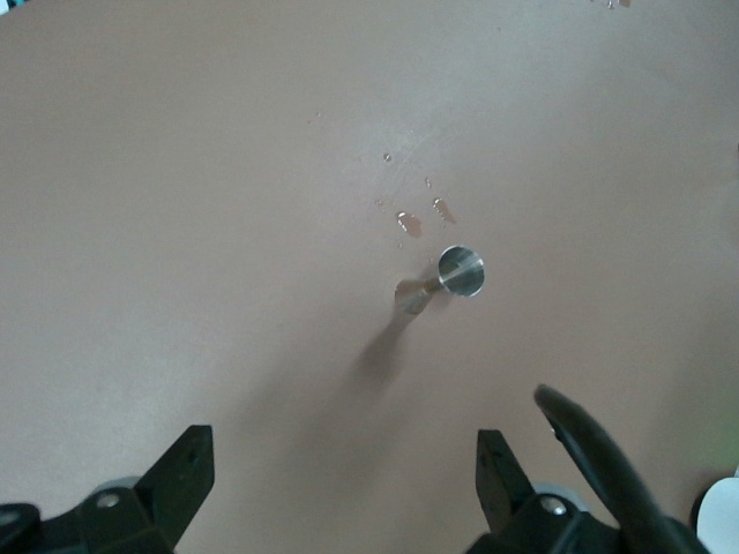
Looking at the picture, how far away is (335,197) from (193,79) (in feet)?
0.66

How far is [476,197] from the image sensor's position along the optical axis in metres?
0.57

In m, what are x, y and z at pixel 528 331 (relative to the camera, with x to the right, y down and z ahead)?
(0.192, 0.062, 0.552)

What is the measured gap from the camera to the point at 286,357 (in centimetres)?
45.5

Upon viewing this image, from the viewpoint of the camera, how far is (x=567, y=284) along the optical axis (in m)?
0.59

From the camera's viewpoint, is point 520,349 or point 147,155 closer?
point 147,155

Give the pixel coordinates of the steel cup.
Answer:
(450, 278)

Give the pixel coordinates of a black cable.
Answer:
[601,450]

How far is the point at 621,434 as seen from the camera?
56.2 centimetres

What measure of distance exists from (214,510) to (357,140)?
0.42 metres

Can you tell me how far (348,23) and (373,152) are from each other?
18.1cm

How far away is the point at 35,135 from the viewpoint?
42.7 centimetres

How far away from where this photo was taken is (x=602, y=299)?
0.60 m

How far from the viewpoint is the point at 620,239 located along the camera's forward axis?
635mm

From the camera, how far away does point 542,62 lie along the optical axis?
2.181ft

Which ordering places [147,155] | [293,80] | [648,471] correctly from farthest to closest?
1. [648,471]
2. [293,80]
3. [147,155]

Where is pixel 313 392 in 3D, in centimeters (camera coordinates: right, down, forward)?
(-6.1, 11.3, 45.6)

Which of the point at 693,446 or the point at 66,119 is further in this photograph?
the point at 693,446
